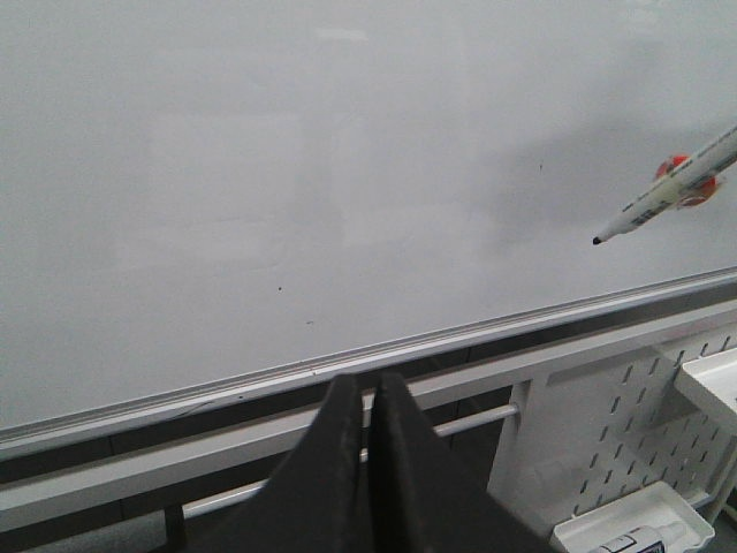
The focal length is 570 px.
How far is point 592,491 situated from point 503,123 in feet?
1.706

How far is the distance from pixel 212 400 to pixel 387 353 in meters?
0.123

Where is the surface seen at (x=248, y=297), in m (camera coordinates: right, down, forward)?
(-0.071, 0.026, 0.334)

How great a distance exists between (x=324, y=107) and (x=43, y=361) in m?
0.196

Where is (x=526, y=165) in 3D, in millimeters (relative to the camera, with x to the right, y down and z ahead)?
(106, -59, 382)

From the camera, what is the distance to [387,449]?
87 millimetres

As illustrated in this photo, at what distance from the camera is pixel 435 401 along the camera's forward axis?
448mm

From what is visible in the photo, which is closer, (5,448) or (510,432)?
(5,448)

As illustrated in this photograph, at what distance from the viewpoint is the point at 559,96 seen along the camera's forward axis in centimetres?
36.6

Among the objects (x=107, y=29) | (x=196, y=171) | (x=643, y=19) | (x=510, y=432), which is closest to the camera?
(x=107, y=29)

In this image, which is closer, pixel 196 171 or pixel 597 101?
pixel 196 171

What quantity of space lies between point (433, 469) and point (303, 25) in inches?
9.63

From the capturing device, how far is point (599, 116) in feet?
1.282

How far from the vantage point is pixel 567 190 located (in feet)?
1.348

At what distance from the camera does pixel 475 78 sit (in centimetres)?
33.2

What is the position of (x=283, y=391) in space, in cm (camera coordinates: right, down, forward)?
(-5.6, 9.1, 37.6)

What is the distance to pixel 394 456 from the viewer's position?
8.3 centimetres

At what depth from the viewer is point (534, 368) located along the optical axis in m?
0.489

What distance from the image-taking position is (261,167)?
29.9cm

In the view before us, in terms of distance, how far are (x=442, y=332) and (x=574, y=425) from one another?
0.253 meters

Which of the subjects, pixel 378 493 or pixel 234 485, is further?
pixel 234 485

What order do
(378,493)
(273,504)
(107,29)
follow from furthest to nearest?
(107,29), (378,493), (273,504)

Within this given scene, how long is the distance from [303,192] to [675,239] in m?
0.356
